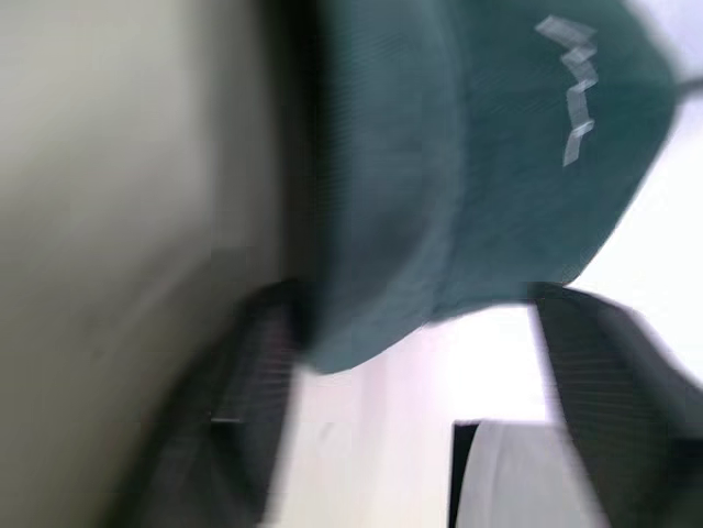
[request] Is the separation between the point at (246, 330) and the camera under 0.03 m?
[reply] No
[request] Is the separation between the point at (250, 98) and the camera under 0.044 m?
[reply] No
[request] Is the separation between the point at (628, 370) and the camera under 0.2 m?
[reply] Yes
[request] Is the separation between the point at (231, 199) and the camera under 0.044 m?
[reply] No
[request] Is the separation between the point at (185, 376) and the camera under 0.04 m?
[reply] No
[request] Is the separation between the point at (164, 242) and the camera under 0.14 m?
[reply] Yes
